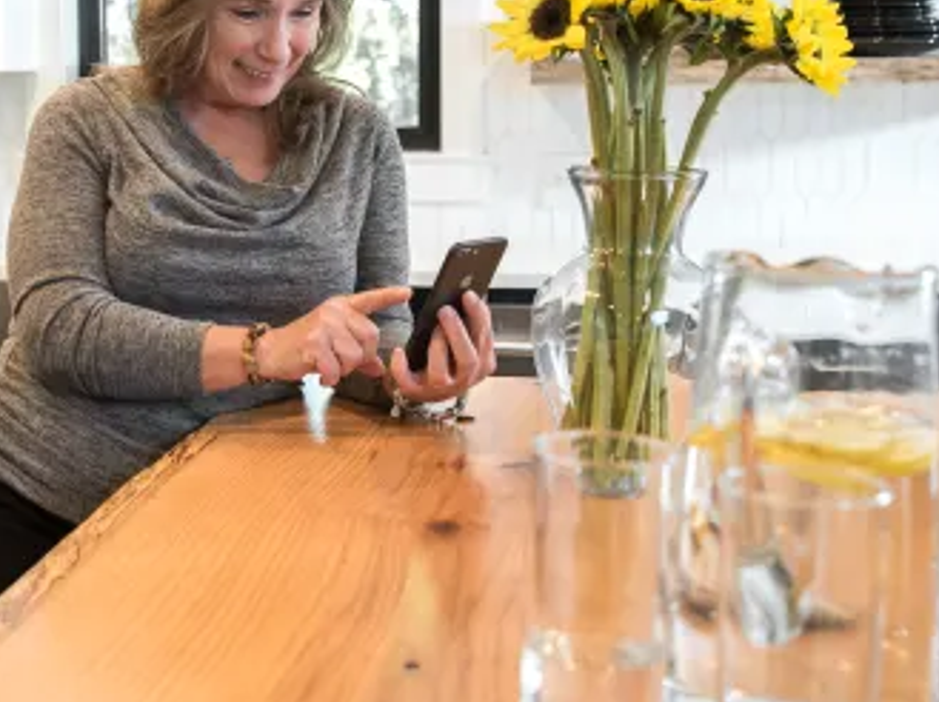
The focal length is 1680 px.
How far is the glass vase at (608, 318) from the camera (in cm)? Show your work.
Endpoints: (631, 173), (601, 431)
Actual size ≈ 19.2 cm
Apparent size = √((631 - 601)² + (431 - 173)²) = 260 px
Depth = focal length · actual size / apparent size = 1680 · 19.2 / 260 = 124.1 cm
